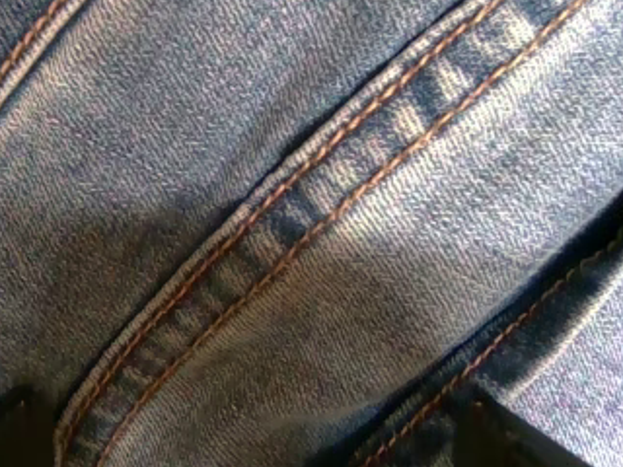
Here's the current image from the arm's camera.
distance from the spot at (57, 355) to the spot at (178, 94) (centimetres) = 4.1
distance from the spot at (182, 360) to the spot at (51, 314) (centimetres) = 2.0
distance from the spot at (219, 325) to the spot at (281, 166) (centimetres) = 2.5
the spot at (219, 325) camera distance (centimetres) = 9.4
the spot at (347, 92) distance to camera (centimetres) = 9.0
